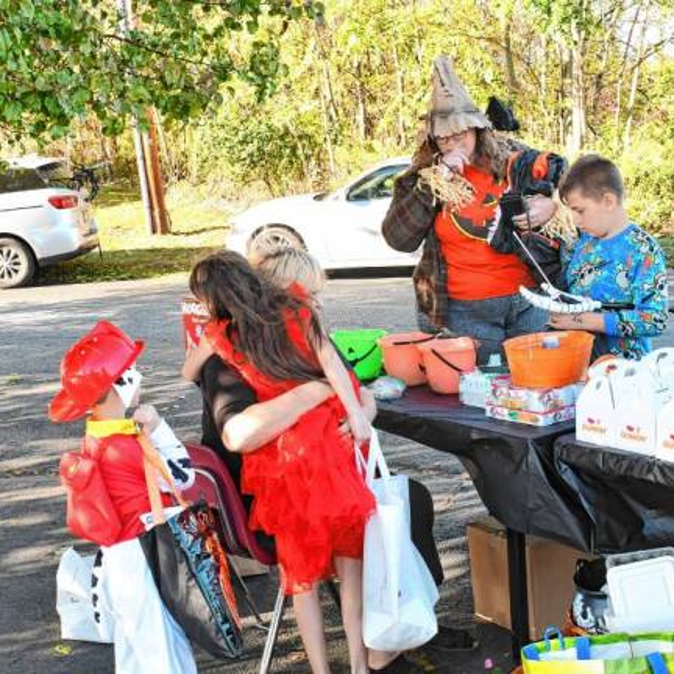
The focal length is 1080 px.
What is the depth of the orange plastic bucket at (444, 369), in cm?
368.9
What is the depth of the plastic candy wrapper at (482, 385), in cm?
348.8
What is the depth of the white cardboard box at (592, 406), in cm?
294.9
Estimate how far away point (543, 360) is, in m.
3.205
